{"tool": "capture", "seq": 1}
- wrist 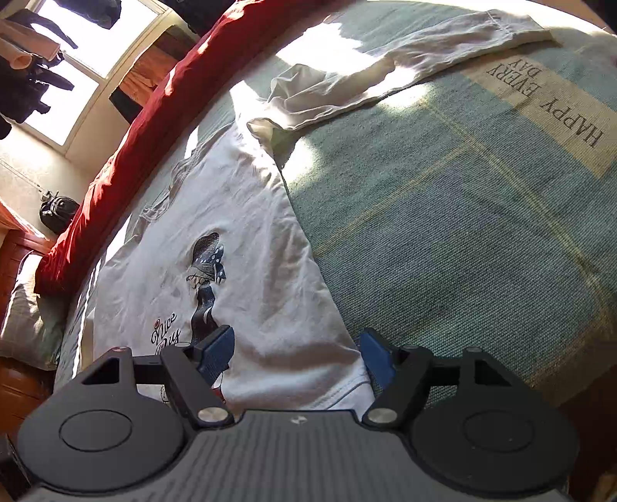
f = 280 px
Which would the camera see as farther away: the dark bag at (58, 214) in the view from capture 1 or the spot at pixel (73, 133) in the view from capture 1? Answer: the spot at pixel (73, 133) in the view from capture 1
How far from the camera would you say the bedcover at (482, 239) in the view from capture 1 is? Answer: 5.4 in
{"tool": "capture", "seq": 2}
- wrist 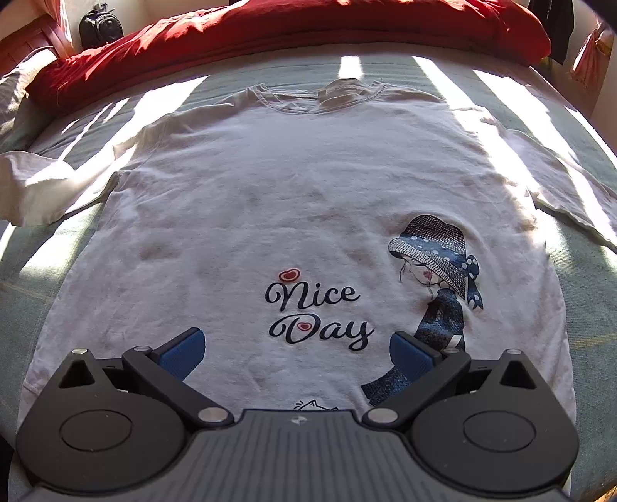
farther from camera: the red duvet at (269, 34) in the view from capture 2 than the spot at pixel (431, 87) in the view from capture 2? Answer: yes
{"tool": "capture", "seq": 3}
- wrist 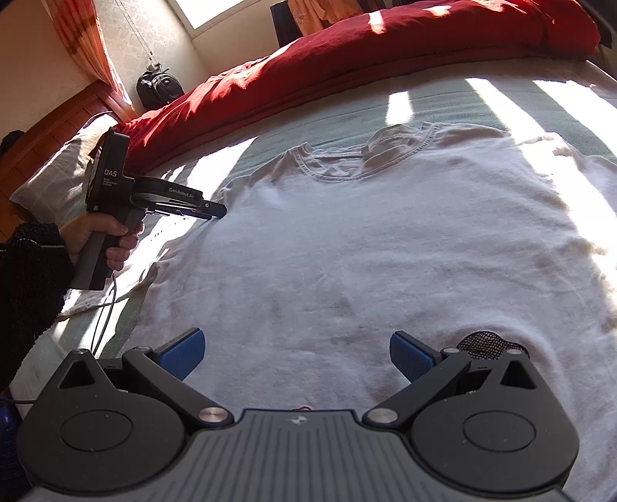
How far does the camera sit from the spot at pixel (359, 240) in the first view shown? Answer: 7.3 in
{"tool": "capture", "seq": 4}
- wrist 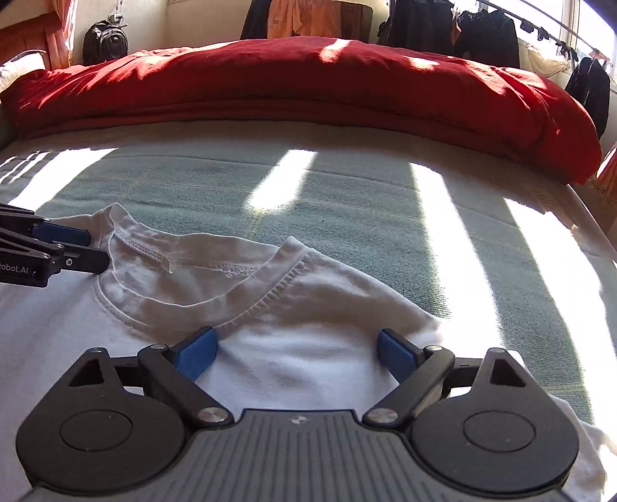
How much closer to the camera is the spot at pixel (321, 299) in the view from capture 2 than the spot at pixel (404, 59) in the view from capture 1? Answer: 1.3 in
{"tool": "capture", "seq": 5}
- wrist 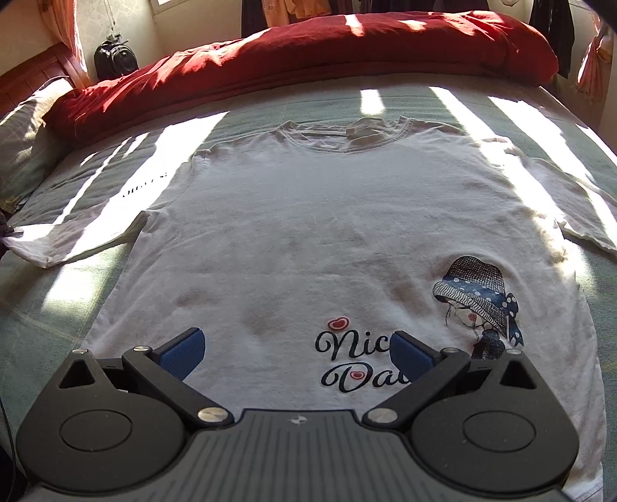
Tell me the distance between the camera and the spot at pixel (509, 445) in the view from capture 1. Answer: 1.5 in
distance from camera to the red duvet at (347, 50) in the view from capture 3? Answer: 19.1 in
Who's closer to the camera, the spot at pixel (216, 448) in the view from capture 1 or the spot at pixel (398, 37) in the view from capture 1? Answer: the spot at pixel (216, 448) in the view from capture 1
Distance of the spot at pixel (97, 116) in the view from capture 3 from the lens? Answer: 40.4 in
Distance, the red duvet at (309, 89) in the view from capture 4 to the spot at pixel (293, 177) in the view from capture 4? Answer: 8.8 in
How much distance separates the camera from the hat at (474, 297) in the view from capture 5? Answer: 7.2 in
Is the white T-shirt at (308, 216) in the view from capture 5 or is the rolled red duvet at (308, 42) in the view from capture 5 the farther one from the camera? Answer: the rolled red duvet
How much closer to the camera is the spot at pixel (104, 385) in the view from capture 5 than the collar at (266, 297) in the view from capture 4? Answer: 4.0 in
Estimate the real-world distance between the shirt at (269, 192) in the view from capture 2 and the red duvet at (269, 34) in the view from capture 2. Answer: 22.0 in
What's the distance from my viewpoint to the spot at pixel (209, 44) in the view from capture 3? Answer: 71.9 in
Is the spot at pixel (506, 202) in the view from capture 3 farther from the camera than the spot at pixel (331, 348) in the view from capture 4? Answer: yes
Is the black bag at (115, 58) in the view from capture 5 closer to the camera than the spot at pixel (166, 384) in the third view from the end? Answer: no
